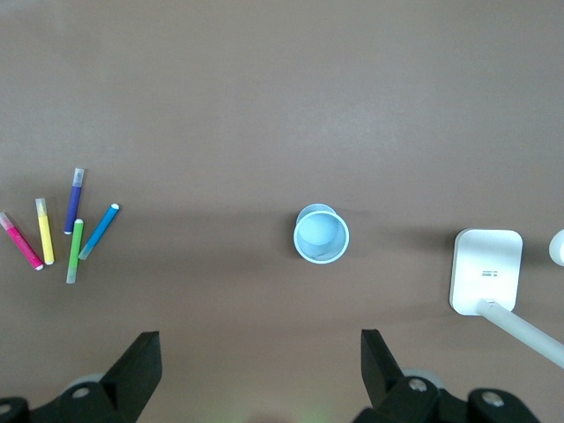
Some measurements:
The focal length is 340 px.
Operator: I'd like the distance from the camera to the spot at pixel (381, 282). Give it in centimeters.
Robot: 66.2 centimeters.
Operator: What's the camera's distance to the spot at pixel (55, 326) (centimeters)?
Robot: 70.0 centimeters.
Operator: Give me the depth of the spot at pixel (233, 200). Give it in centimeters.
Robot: 65.0 centimeters.
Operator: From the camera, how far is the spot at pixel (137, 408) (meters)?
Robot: 0.123 meters.
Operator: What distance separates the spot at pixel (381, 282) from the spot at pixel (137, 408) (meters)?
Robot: 0.594 meters.
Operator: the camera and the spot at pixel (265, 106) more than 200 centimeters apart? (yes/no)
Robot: No.
